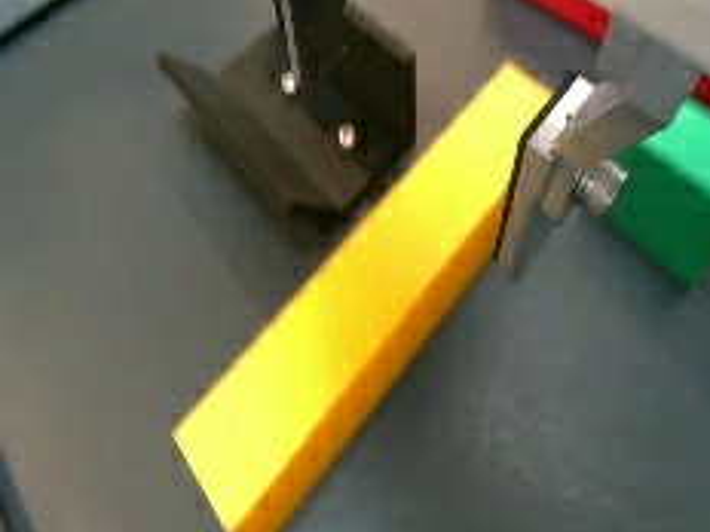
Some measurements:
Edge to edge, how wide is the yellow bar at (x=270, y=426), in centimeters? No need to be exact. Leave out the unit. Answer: 5
